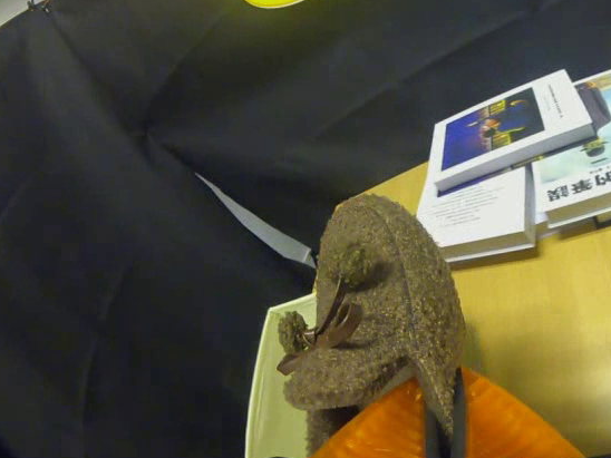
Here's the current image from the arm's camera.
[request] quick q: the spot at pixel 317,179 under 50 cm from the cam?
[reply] No.
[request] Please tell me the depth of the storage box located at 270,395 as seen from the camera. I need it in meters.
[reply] 0.345 m.
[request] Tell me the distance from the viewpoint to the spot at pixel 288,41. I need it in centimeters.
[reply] 64.1 cm.
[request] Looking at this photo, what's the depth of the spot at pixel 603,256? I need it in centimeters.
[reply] 29.0 cm.
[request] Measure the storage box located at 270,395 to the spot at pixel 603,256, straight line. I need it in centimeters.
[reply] 39.5 cm.
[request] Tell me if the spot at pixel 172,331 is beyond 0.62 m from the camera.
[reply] Yes.
